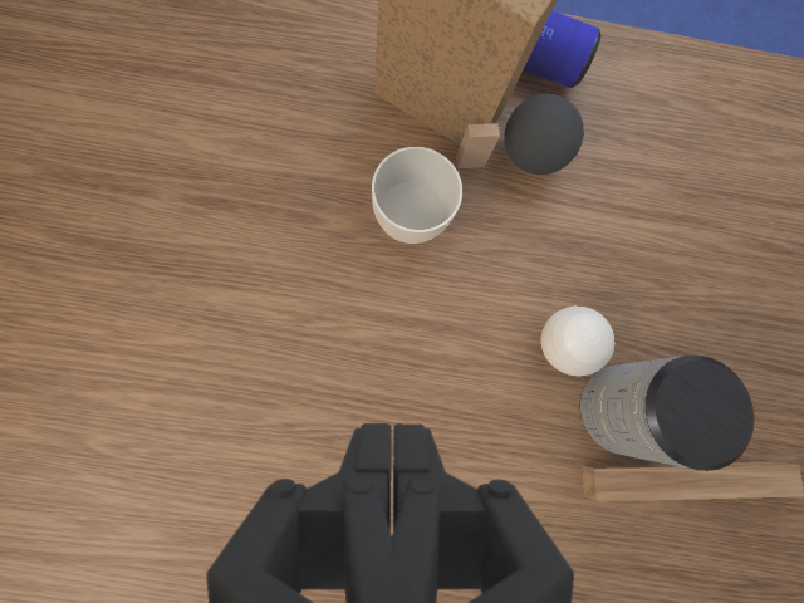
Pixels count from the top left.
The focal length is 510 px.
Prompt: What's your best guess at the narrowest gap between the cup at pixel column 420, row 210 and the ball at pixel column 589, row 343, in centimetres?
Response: Approximately 11 centimeters

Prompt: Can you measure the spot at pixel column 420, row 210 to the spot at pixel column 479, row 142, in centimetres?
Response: Approximately 8 centimeters

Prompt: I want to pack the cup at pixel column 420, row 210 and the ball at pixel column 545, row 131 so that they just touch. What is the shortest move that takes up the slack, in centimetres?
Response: Approximately 6 centimeters

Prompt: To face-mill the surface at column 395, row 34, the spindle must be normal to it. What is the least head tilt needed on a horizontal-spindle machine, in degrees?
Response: Approximately 0°

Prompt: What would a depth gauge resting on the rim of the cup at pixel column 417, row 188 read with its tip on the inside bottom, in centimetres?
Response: Approximately 5 centimeters

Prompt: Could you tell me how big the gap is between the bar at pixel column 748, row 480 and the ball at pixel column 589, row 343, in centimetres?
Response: Approximately 7 centimeters

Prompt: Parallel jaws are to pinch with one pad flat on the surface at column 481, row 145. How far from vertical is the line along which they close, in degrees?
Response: Approximately 90°

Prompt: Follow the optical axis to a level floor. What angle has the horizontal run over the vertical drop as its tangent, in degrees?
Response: Approximately 12°

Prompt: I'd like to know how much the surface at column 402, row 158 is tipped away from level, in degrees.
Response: Approximately 87°

